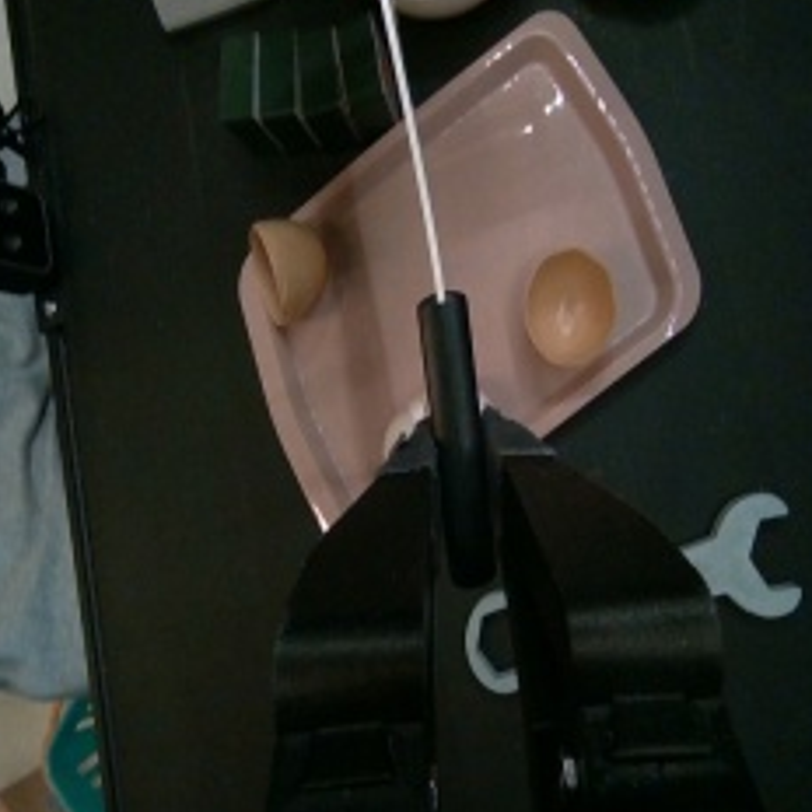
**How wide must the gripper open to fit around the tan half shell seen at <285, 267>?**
4.0 cm.

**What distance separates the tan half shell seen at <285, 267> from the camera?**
27.5 cm.

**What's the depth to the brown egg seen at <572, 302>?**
25.8 cm.

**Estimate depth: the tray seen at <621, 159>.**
28.1 cm.

